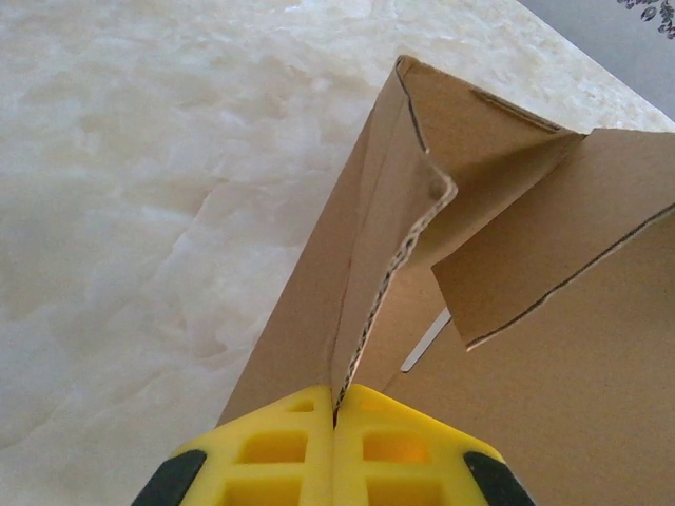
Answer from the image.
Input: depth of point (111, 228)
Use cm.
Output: About 20cm from the camera.
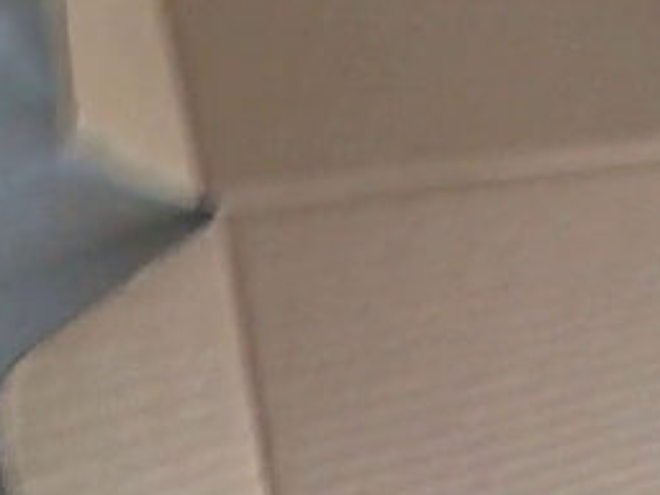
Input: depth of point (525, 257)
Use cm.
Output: About 20cm from the camera.
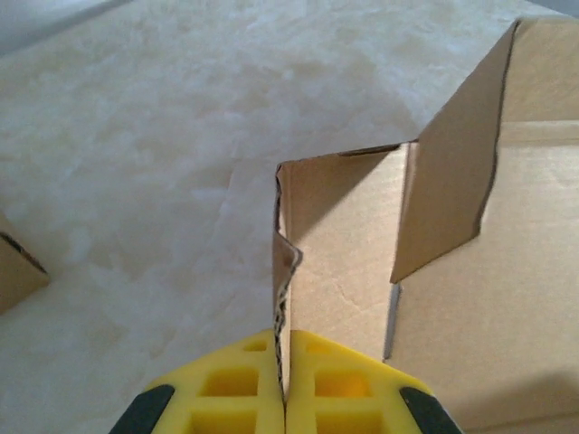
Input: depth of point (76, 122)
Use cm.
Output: About 29cm from the camera.
